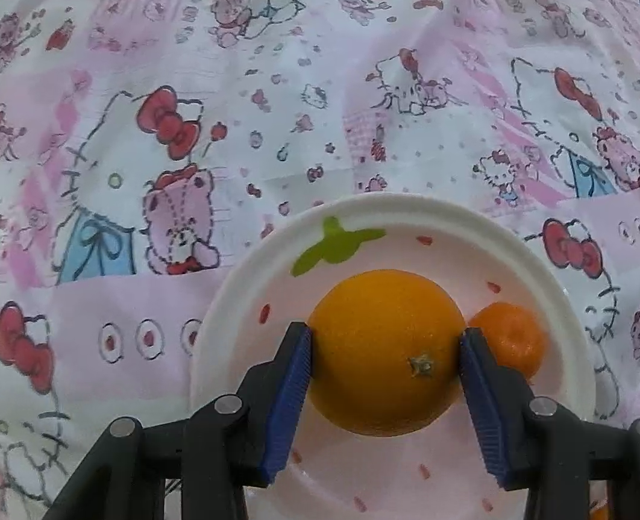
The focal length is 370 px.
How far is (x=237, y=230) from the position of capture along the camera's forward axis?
7.44 inches

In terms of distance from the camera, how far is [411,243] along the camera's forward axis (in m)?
0.19

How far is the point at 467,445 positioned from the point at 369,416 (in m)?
0.09

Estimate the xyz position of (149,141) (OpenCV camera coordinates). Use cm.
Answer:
(-10.6, -6.9, 20.0)

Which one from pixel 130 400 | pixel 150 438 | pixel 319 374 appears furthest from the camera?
pixel 130 400

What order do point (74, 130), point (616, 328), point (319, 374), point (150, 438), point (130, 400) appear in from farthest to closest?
point (74, 130), point (616, 328), point (130, 400), point (319, 374), point (150, 438)

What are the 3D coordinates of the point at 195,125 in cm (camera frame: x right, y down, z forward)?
(-7.8, -7.9, 20.6)

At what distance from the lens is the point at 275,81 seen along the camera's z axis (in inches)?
8.36

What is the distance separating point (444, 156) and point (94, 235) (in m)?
0.21

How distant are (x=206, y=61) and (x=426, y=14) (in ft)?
0.59

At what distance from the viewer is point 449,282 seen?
0.19 m

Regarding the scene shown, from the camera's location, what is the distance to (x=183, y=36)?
24.0cm

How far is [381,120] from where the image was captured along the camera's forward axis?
216 mm

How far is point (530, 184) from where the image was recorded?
8.24 inches

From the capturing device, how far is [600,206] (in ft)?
0.67

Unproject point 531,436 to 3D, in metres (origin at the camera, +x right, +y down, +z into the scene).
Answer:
(0.044, 0.040, 0.065)

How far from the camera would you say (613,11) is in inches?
12.04

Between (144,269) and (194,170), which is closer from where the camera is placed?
(144,269)

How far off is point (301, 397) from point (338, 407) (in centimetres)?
1.8

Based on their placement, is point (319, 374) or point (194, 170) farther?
point (194, 170)

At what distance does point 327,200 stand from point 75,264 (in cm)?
14.4

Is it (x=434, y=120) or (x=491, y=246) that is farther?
(x=434, y=120)

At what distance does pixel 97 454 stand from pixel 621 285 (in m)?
0.27
